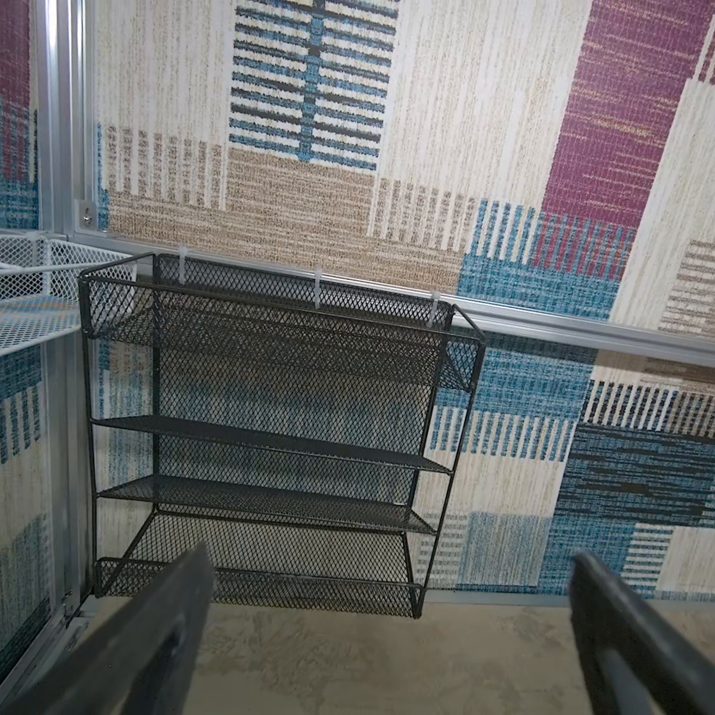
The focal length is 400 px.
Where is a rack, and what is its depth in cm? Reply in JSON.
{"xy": [294, 378], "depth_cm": 49.5}
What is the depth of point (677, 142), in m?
0.47
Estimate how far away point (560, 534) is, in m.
0.61
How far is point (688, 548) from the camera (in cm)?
64.7
